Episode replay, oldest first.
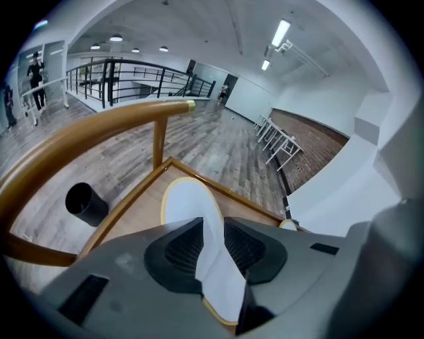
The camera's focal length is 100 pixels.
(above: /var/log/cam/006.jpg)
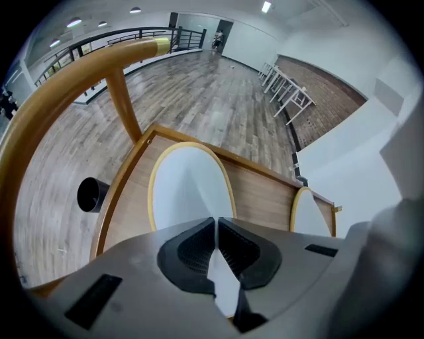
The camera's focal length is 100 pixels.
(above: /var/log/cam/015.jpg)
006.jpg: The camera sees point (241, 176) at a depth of 1.44 meters.
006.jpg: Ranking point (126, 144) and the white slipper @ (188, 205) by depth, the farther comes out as point (126, 144).
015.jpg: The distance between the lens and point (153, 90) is 1.15 meters.
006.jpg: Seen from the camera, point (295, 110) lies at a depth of 2.27 meters.
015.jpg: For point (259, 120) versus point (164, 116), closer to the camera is point (164, 116).
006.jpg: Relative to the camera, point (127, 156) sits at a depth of 0.88 meters.
